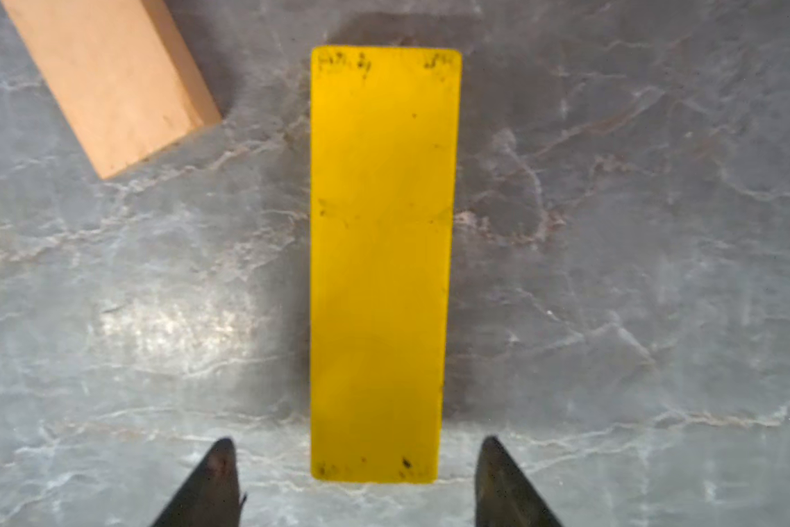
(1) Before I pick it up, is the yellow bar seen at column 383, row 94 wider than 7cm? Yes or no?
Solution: No.
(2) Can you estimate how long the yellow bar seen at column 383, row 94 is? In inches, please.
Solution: It's 3.3in long.
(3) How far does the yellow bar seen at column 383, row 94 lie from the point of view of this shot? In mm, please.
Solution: Maybe 90mm.
